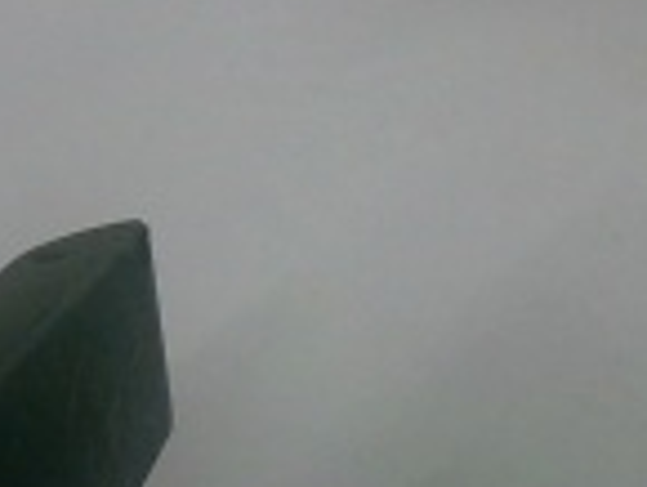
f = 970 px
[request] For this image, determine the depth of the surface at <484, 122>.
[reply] 163 mm.
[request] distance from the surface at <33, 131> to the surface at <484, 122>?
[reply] 78 mm.
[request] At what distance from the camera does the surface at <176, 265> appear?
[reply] 152 mm.
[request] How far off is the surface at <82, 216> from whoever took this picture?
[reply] 163 mm.
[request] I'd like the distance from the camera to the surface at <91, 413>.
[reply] 89 mm.
